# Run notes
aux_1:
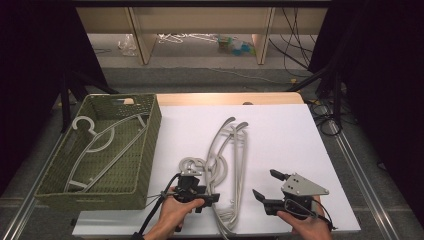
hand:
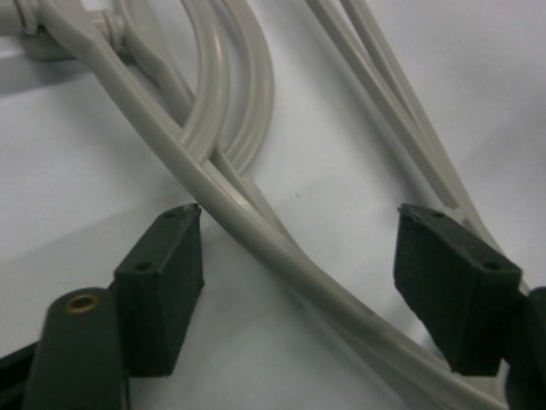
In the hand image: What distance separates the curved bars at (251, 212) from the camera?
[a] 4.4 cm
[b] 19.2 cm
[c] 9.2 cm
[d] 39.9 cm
c
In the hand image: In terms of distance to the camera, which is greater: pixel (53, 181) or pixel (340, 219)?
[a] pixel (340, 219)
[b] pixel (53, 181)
a
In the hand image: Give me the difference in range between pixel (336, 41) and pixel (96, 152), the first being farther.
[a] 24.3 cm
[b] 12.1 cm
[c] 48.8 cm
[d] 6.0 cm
d
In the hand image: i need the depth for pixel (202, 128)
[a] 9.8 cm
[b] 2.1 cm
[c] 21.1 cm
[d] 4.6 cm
a
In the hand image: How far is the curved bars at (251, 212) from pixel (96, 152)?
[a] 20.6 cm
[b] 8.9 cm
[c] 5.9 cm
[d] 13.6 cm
c
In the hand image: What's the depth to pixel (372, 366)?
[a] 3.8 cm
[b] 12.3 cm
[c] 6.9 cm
b
